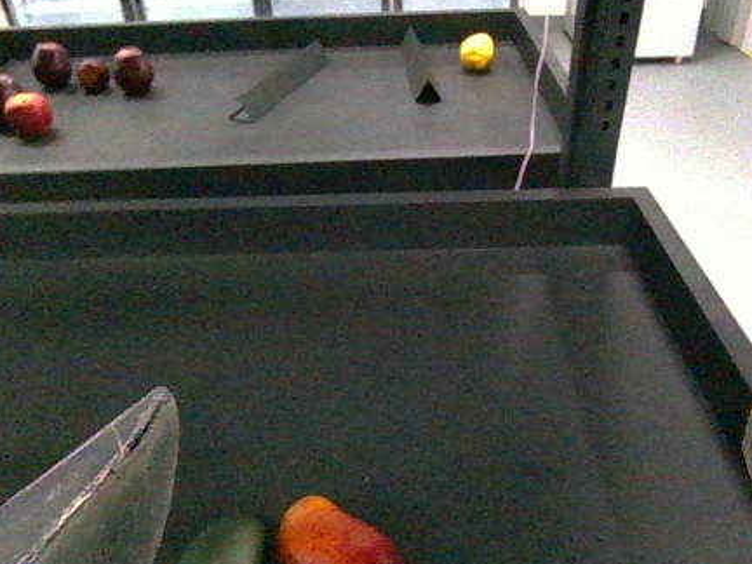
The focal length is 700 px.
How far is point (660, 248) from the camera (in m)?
0.757
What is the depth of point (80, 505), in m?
0.074
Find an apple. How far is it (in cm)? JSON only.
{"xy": [26, 108], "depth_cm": 117.5}
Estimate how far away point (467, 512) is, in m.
0.550
